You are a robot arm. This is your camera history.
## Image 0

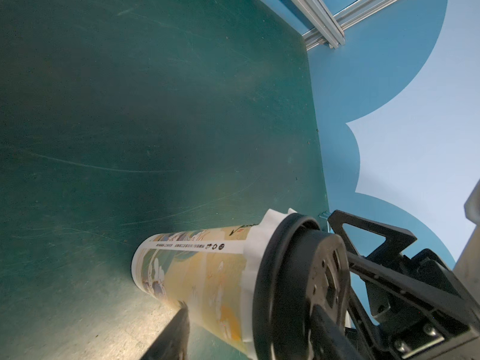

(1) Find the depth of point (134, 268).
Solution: 19.1 centimeters.
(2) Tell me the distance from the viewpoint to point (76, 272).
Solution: 17.2 centimeters.
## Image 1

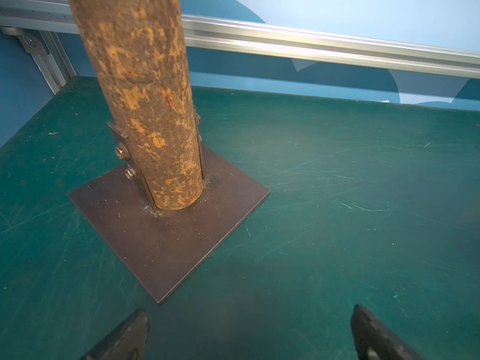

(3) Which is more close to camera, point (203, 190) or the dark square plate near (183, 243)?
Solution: The dark square plate near (183, 243).
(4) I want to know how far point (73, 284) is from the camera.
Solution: 15.2 centimeters.
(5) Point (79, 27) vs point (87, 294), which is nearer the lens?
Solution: Point (79, 27).
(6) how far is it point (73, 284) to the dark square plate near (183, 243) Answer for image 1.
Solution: 8.0 centimeters.
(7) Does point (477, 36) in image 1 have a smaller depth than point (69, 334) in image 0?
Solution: No.
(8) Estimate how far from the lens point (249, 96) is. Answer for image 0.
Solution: 36.0 centimeters.
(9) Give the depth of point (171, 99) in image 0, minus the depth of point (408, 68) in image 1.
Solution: -9.2 centimeters.
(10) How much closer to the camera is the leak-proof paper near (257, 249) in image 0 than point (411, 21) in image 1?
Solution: 22.1 centimeters.
